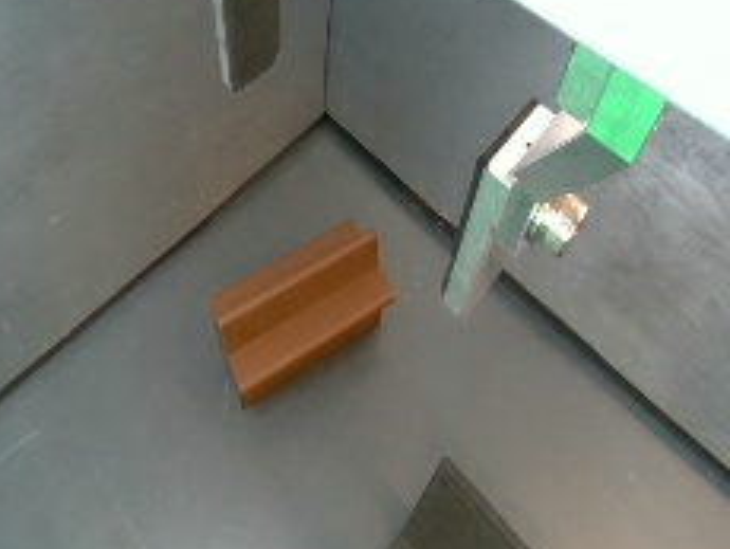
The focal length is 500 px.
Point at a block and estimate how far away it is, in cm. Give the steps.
Pixel: (287, 318)
Edge pixels: (225, 354), (378, 269)
Apparent span = sqrt((378 - 225)**2 + (354 - 269)**2) = 175 px
Actual span ~ 9.9 cm
Depth = focal length * actual span / apparent span = 500 * 9.9 / 175 = 28.3 cm
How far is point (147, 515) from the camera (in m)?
0.272
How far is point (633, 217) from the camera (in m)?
0.299
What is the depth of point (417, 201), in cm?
37.6
